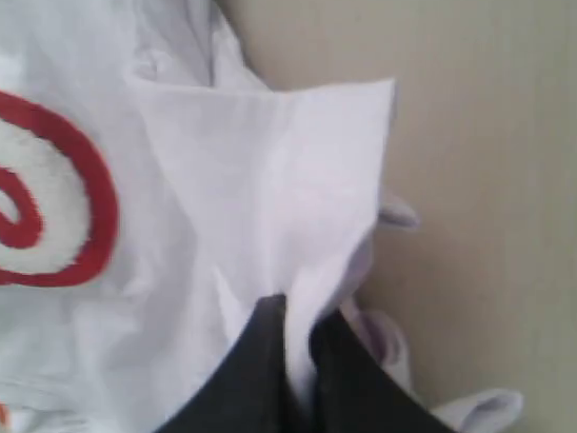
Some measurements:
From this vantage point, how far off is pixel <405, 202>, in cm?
17.1 centimeters
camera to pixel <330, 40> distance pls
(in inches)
6.2 inches
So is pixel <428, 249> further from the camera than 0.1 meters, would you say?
yes
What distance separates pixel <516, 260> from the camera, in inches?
6.5 inches
